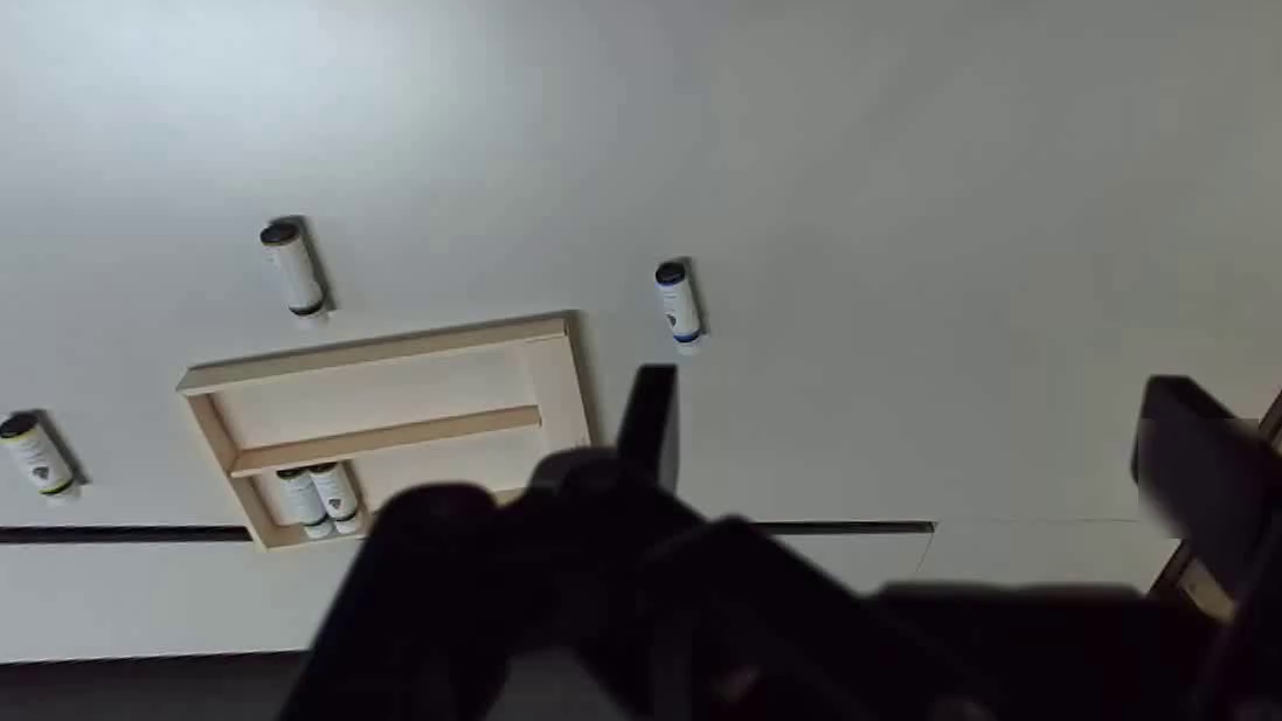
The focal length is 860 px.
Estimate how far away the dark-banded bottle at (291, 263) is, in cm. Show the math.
Real span ≈ 8.1 cm
Edge pixels: (275, 221), (316, 324)
Apparent span = √((316 - 275)² + (324 - 221)²) = 111 px
Depth = focal length × real span / apparent span = 860 × 8.1 / 111 = 62.8 cm
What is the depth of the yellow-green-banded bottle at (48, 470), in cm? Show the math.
Real span ≈ 8.1 cm
Edge pixels: (8, 417), (71, 500)
Apparent span = √((71 - 8)² + (500 - 417)²) = 104 px
Depth = focal length × real span / apparent span = 860 × 8.1 / 104 = 67.0 cm
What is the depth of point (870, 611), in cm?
8.4
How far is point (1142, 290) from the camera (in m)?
0.805
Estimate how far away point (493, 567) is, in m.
0.106
